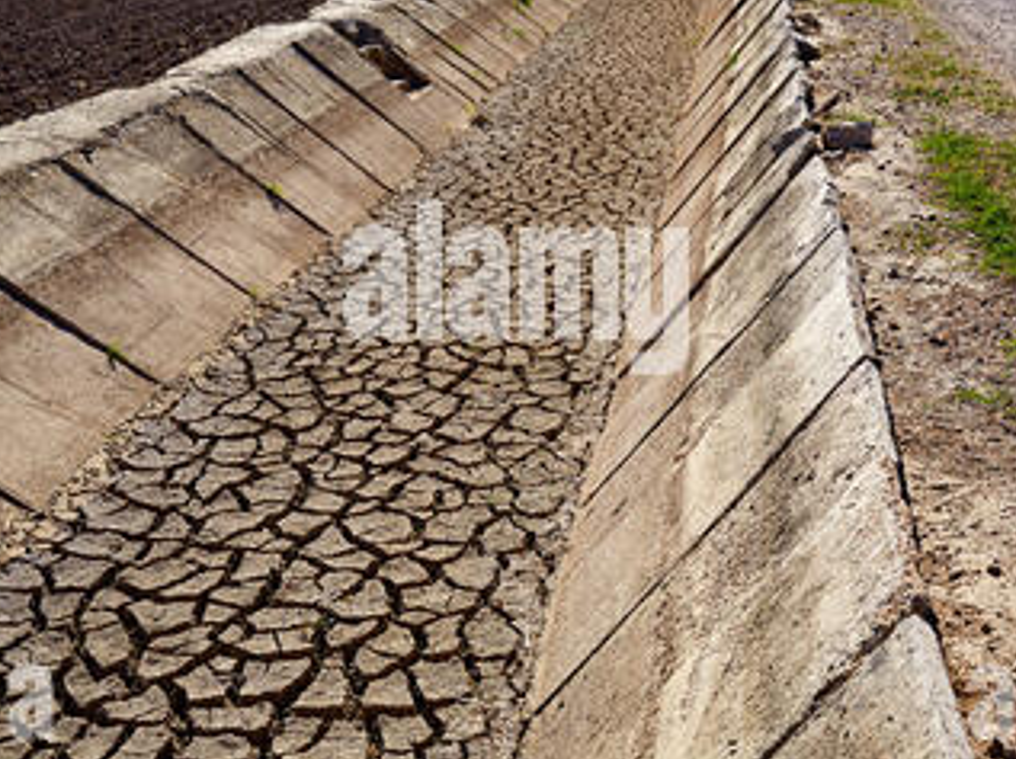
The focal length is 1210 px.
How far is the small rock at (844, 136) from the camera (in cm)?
880.5
